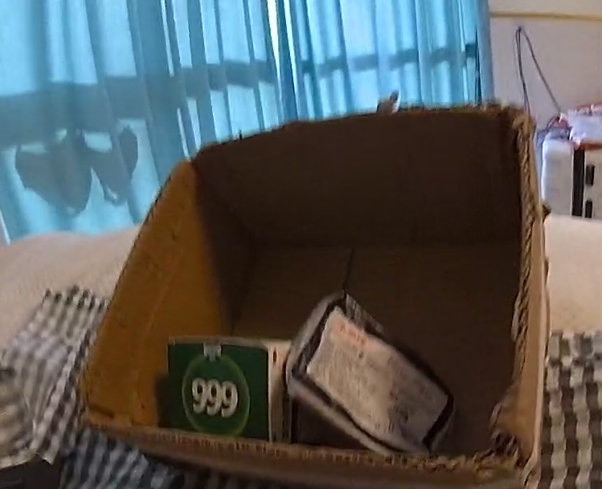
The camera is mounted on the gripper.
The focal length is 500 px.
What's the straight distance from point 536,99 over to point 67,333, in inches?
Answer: About 74.7 inches
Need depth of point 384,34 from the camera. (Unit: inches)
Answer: About 79.2 inches
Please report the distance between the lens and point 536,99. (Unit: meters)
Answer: About 1.808 meters
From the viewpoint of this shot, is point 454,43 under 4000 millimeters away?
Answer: Yep
